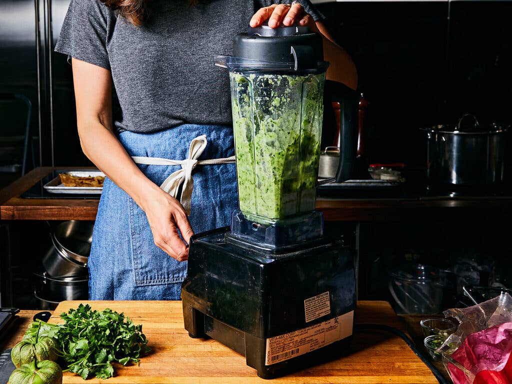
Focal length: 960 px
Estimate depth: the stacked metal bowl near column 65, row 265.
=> 241.0 centimeters
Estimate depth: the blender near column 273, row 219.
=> 135.9 centimeters
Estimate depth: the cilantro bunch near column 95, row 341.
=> 132.5 centimeters
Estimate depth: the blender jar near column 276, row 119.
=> 133.1 centimeters
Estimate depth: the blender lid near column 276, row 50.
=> 127.3 centimeters
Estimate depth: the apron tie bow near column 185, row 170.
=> 177.6 centimeters
